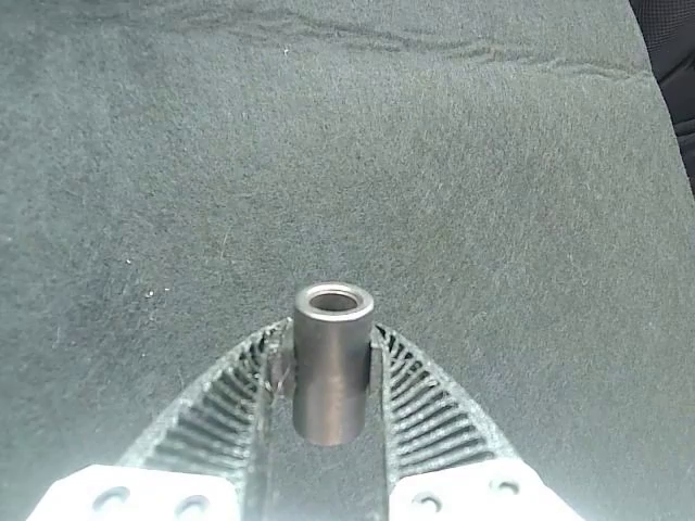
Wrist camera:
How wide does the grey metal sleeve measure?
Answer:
19 millimeters
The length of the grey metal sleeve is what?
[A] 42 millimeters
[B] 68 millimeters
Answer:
A
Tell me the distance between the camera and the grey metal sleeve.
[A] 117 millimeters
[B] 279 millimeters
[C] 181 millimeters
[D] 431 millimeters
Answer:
A
